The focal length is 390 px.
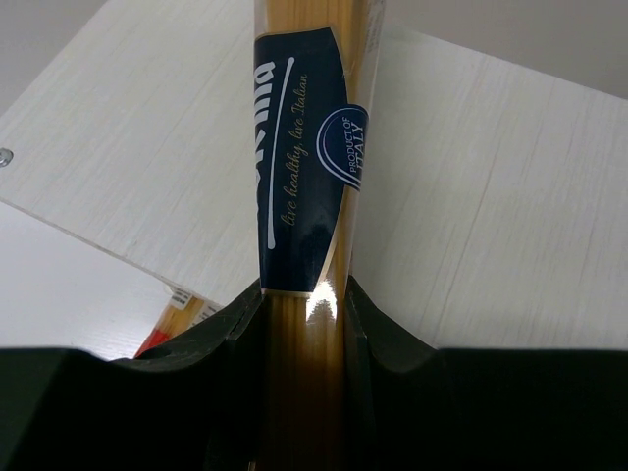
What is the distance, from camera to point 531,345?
17.0 centimetres

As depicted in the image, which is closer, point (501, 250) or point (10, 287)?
point (501, 250)

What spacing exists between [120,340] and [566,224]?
0.530 meters

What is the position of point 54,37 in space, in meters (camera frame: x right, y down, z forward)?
(-0.372, -0.270, 0.527)

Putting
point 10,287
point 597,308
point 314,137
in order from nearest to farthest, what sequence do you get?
point 314,137 → point 597,308 → point 10,287

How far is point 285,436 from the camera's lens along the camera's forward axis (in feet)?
0.369

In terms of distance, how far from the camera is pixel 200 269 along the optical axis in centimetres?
18.1

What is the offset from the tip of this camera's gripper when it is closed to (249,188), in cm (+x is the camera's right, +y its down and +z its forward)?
(-3.1, -4.1, 4.6)

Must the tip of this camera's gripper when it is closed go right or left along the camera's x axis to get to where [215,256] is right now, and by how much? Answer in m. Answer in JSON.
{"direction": "left", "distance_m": 0.045}

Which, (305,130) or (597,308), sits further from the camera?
(597,308)

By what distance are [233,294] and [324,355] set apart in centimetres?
7.3

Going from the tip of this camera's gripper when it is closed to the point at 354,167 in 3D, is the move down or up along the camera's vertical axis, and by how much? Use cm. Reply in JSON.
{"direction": "up", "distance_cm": 4.1}

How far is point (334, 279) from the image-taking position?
123mm

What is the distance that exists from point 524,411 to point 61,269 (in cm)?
65.0

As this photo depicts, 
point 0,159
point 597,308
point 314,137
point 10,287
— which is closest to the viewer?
point 314,137

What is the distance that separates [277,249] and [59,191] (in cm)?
14.3

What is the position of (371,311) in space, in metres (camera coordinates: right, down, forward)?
(0.013, 0.021, 0.103)

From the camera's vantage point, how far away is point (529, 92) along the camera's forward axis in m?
0.218

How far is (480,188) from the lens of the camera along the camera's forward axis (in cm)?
19.7

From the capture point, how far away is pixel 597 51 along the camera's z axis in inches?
21.72

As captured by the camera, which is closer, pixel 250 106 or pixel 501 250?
pixel 501 250

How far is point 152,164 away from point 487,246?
174 mm

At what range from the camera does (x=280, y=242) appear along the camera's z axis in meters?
0.124

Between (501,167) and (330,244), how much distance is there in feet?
0.414

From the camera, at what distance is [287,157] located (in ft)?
0.420

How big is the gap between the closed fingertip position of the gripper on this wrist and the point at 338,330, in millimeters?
33

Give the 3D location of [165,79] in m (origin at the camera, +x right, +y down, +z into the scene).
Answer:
(-0.090, -0.088, 0.220)
